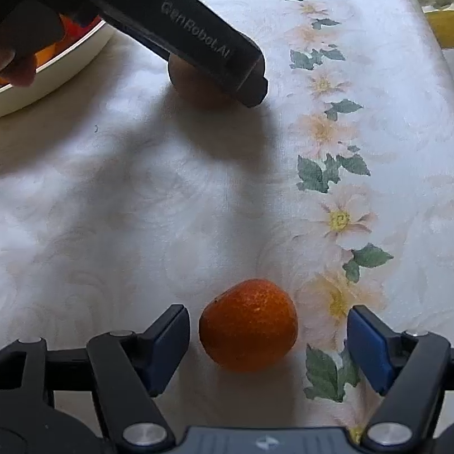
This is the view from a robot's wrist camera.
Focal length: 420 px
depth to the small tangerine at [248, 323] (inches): 4.8
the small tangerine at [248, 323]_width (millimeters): 32
